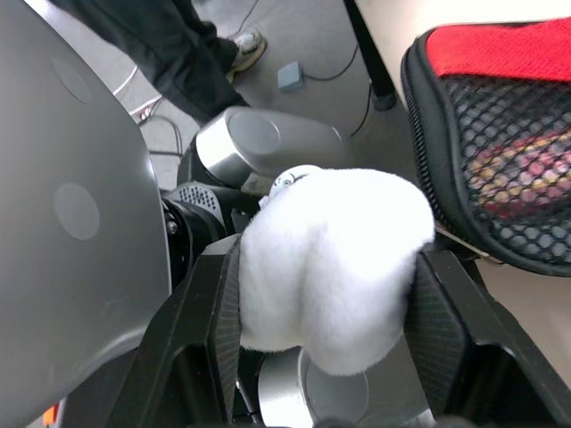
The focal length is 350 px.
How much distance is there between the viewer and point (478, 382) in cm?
6.3

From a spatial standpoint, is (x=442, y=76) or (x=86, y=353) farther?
(x=442, y=76)

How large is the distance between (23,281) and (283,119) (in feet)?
1.075

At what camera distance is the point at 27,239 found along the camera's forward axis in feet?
0.322

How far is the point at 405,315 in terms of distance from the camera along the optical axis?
0.083 meters

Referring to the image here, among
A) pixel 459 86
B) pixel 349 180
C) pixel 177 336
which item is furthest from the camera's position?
pixel 459 86

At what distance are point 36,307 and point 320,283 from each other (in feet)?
0.261

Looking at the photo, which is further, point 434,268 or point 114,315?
point 114,315

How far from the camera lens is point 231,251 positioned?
84mm

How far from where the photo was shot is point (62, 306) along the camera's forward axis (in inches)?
4.03

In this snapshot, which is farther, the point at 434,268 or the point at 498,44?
the point at 498,44

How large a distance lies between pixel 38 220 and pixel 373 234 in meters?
0.094

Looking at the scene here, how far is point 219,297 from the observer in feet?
0.227

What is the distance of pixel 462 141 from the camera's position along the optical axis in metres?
0.140

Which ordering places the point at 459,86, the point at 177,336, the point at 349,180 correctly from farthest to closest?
1. the point at 459,86
2. the point at 349,180
3. the point at 177,336

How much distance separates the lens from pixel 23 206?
0.325 ft

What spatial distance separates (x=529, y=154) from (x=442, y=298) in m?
0.099

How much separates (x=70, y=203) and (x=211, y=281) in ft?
0.217

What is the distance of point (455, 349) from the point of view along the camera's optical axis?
0.211ft

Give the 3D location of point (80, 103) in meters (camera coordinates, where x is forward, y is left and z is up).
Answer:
(0.128, 0.074, 0.041)

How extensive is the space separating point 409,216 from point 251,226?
4.0 cm

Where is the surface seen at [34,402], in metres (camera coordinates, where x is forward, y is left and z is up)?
(0.094, 0.066, -0.051)

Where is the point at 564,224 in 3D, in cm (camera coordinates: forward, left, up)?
(12.2, -10.0, -0.3)
